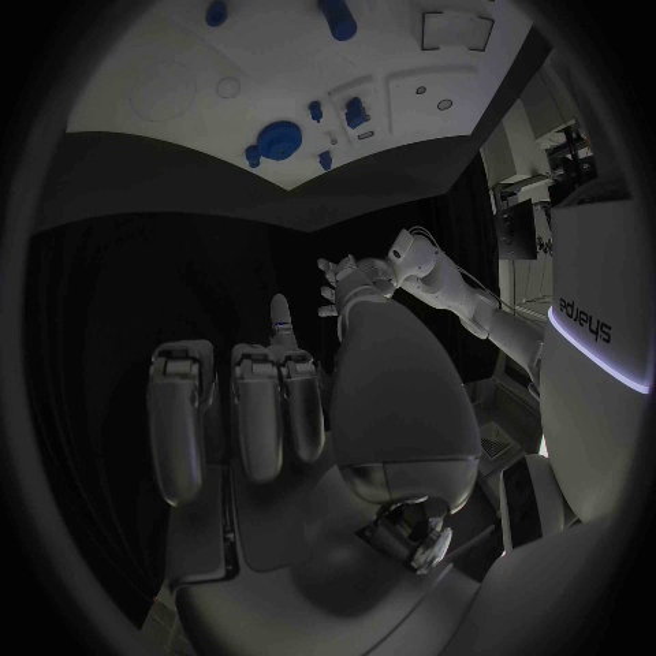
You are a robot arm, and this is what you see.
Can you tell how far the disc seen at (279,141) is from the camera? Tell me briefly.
Looking through the camera, the disc seen at (279,141) is about 189 mm away.

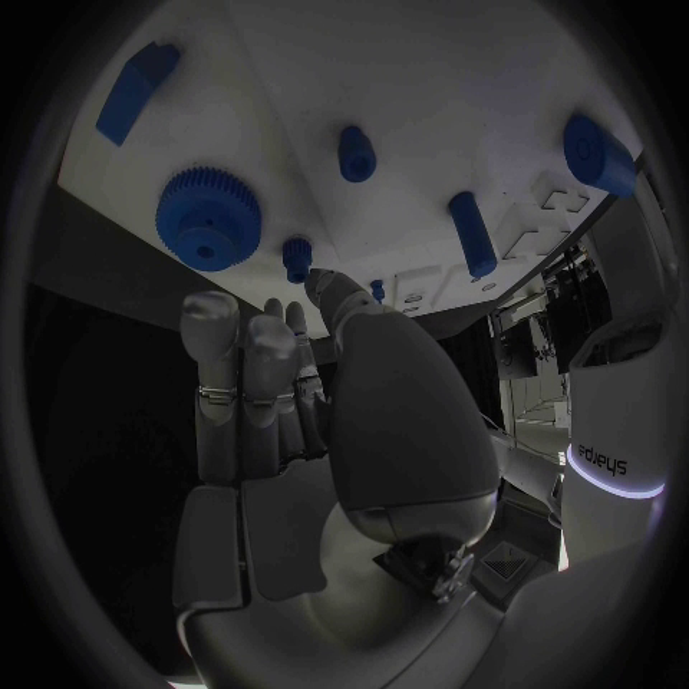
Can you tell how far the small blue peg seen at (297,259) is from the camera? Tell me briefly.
Looking through the camera, the small blue peg seen at (297,259) is about 123 mm away.

